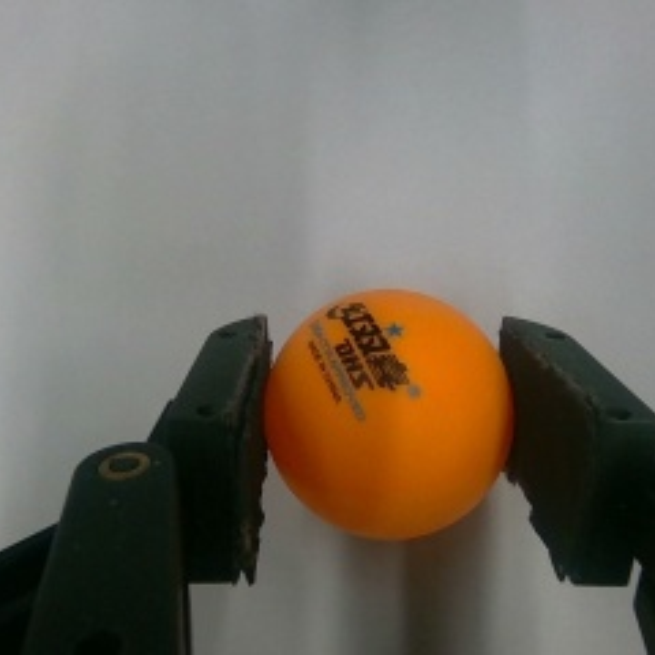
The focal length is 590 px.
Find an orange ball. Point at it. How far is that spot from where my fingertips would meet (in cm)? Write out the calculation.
Where the fingertips would meet: at (383, 367), depth ≈ 11.4 cm
Orange ball: at (386, 391), depth ≈ 7.1 cm
Ahead = object depth - fingertip depth = 7.1 - 11.4 = -4.3 cm
Right of the fingertips ≈ -0.3 cm
Down from the fingertips ≈ 0.0 cm
Total distance = √(ahead² + right² + down²) = √((-4.3)² + (-0.3)² + 0.0²) = 4.3 cm
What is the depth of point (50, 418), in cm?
13.6
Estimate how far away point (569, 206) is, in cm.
13.1
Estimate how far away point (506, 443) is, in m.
0.08
